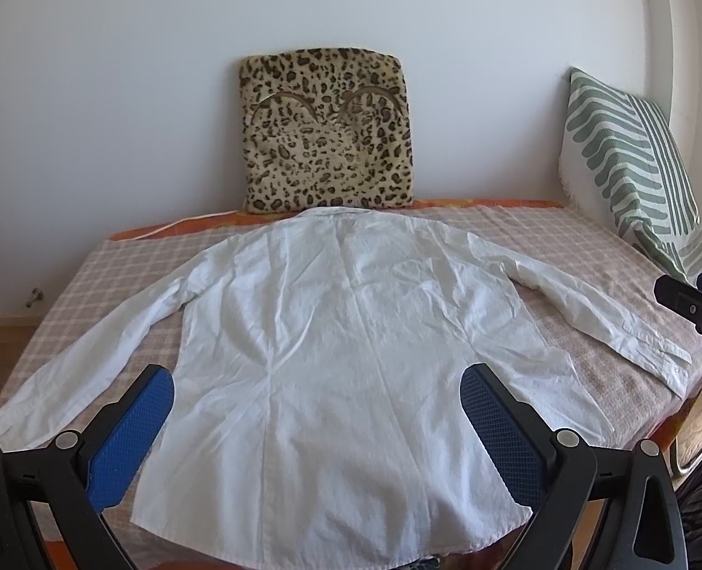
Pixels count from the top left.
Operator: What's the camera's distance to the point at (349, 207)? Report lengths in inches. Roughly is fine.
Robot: Its depth is about 27in.
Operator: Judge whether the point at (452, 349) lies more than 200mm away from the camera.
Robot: yes
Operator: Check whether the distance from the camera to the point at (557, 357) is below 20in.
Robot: yes
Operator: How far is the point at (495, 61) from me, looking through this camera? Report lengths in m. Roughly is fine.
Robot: The camera is 0.64m from the point at (495, 61).
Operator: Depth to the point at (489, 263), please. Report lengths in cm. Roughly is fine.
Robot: 47cm, roughly.
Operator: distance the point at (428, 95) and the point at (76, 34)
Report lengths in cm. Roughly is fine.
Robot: About 85cm.
